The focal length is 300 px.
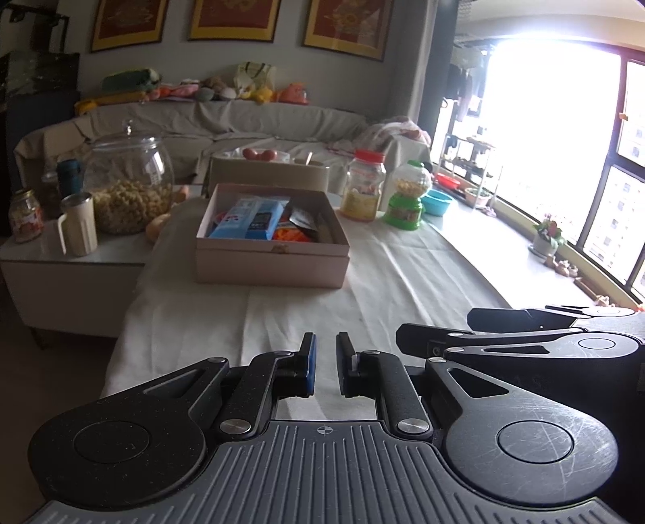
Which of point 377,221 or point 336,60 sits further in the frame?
point 336,60

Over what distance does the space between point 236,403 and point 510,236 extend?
123.99 inches

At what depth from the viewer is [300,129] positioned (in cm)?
206.3

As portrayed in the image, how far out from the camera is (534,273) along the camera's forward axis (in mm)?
1963

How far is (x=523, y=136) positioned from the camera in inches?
99.86

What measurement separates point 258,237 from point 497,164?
11.724ft

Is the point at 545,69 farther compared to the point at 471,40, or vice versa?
the point at 471,40

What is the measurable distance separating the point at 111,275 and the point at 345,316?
0.57 metres

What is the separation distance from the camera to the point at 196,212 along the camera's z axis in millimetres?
549

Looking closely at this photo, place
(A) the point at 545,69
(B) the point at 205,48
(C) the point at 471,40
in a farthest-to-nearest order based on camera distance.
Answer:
1. (C) the point at 471,40
2. (A) the point at 545,69
3. (B) the point at 205,48

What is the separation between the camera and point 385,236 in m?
0.59

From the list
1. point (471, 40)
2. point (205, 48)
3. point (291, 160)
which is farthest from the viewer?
point (471, 40)

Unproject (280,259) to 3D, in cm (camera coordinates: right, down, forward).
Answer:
(-5.4, -1.0, 38.1)

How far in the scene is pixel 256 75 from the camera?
1.84 metres

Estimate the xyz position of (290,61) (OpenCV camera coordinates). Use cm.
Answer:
(-25.7, -158.1, 194.2)

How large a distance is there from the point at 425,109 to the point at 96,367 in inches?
96.97

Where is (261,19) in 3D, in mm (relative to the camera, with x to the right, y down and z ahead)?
(-477, -1895, 1708)

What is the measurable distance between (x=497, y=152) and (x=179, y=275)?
144.32 inches

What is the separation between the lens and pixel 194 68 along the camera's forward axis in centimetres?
178.5

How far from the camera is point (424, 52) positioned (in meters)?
1.72

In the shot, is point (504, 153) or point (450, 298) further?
point (504, 153)

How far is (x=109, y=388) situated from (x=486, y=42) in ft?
13.39

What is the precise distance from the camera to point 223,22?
5.414ft
